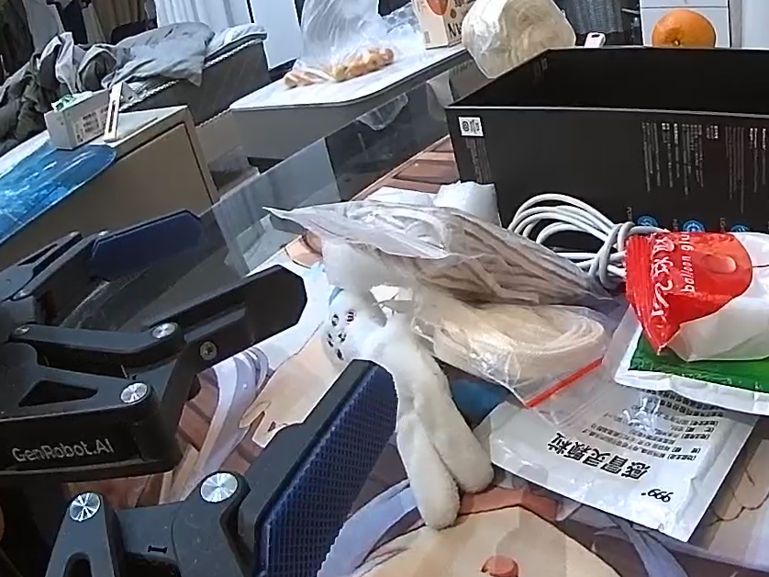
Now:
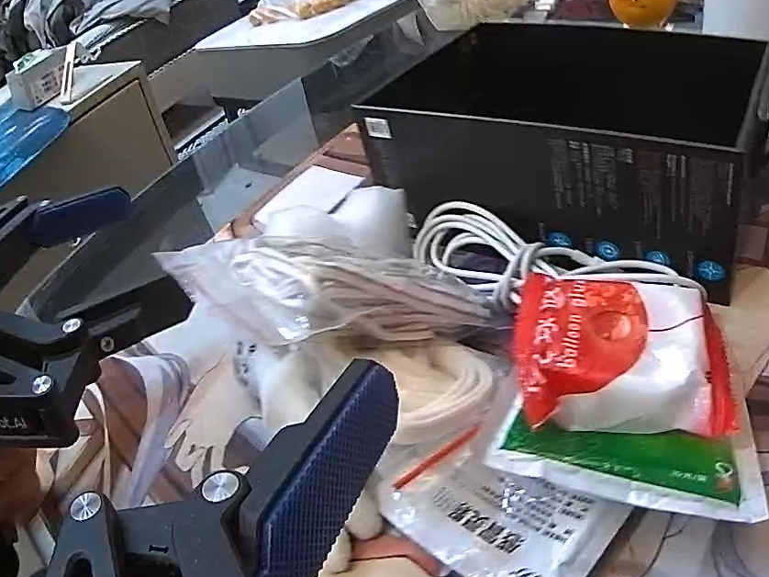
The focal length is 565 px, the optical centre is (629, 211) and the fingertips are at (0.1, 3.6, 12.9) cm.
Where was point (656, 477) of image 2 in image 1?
out of view
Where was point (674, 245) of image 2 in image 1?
[755, 217]
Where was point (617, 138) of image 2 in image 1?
[704, 116]
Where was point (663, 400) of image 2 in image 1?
out of view
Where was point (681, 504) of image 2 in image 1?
out of view
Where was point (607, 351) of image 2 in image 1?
[720, 282]
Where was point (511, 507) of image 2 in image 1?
[632, 442]
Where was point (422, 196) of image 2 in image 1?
[511, 193]
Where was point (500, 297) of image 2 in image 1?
[597, 272]
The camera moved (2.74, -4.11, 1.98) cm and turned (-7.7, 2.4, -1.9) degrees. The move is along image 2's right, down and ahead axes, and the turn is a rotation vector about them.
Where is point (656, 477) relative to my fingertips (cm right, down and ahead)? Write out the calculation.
In image 1: out of view, so can't triangulate
Estimated depth ≈ 14.3 cm
Right of the camera ≈ 0.7 cm
Down from the camera ≈ 7.3 cm
From the fingertips = (right, down, depth) − fingertips = (0.7, 7.3, 14.3) − (0.1, 3.6, 12.9) = (0.6, 3.7, 1.4) cm
Is that point where the fingertips would close? no
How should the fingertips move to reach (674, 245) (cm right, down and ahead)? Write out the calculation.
In image 1: (755, 217)
Lens distortion: small
With the camera's turn undone = (755, 217) rotated by (7.7, -2.4, 1.9) degrees = (732, 145)
Parallax in y = 145 − 245 = -100 px
Pixels from centre = 145 − 211 = -66 px
Depth = (focal length × move down − pixels from centre × move ahead) / parallax = (565 × (-4.11) − (-66) × 1.98) / (-100) = (-2322.15 − (-130.68)) / (-100) = -2191.47 / (-100) = 21.9 cm
Right of the camera = (x − centre x) × depth / focal length = (674 − 629) × 21.9 / 565 = 1.7 cm
Down from the camera = (y − centre y) × depth / focal length = (245 − 211) × 21.9 / 565 = 1.3 cm
From the fingertips = (right, down, depth) − fingertips = (1.7, 1.3, 21.9) − (0.1, 3.6, 12.9) = (1.6, -2.3, 9.0) cm
Is that point where the fingertips would close? no
